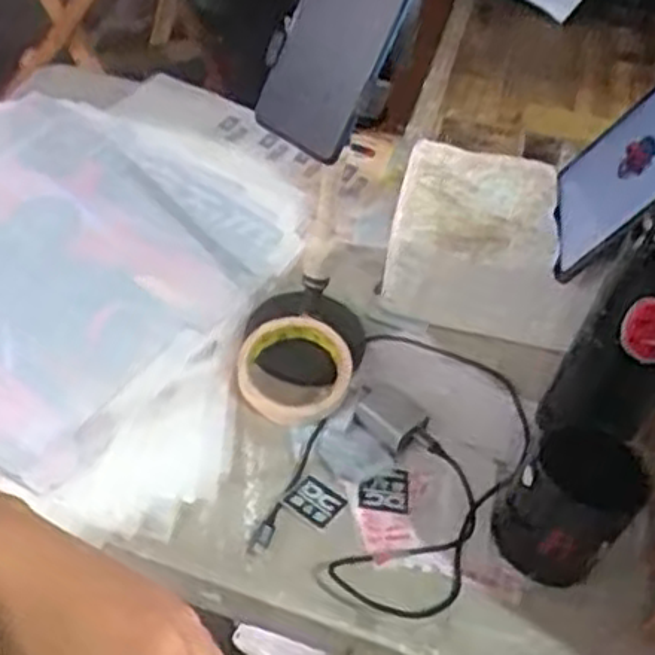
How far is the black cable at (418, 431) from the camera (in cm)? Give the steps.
Endpoints: (465, 356), (344, 592)
Actual size ≈ 21.6 cm
Size in the image = √((465 − 344)² + (592 − 356)²) = 265 px
Focal length ≈ 920 px
Depth = focal length × actual size / size in the image = 920 × 21.6 / 265 = 75.0 cm
